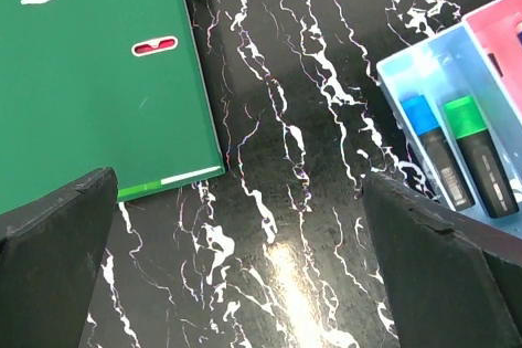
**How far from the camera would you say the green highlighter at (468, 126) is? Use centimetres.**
36.2

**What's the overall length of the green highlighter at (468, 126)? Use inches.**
4.1

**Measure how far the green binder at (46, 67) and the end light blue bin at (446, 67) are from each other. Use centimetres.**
35.9

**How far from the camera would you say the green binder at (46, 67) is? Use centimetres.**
38.1

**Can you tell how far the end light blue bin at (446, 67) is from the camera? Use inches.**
15.3

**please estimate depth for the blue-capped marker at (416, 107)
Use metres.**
0.371

